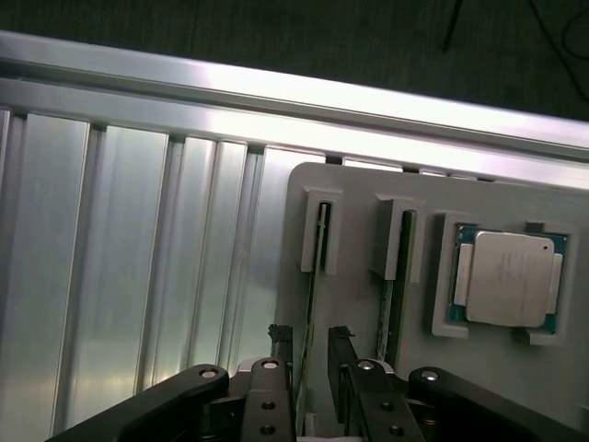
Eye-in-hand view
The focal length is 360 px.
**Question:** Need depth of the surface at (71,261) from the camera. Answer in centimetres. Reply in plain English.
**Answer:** The surface at (71,261) lies at roughly 18.1 cm from the camera.

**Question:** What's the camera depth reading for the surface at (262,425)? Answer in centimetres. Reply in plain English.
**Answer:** In camera coordinates, the surface at (262,425) has a depth of 7.5 cm.

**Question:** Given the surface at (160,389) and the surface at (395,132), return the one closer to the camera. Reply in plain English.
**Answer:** Checking the surface at (160,389) against the surface at (395,132), the one with less depth is the surface at (160,389).

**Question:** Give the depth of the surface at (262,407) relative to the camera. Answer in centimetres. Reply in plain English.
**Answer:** The surface at (262,407) is at a depth of 8.3 cm.

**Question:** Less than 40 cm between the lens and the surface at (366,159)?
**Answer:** yes

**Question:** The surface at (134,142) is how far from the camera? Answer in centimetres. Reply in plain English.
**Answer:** Seen from the camera, the surface at (134,142) lies at a depth of 18.0 cm.

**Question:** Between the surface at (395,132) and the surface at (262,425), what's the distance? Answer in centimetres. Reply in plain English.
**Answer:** The straight-line distance between the surface at (395,132) and the surface at (262,425) is 15.4 cm.

